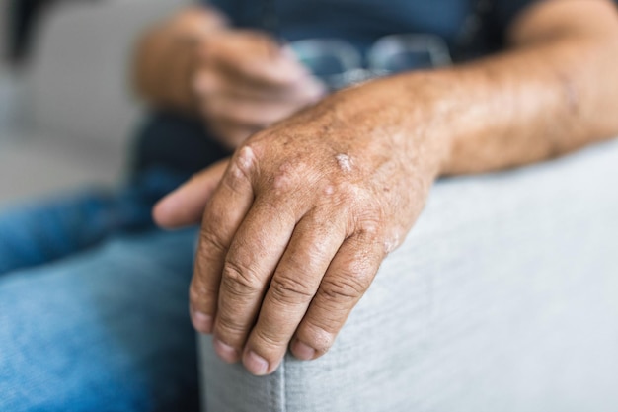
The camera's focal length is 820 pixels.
What depth does the camera see the eyeglasses at? about 74.3 cm
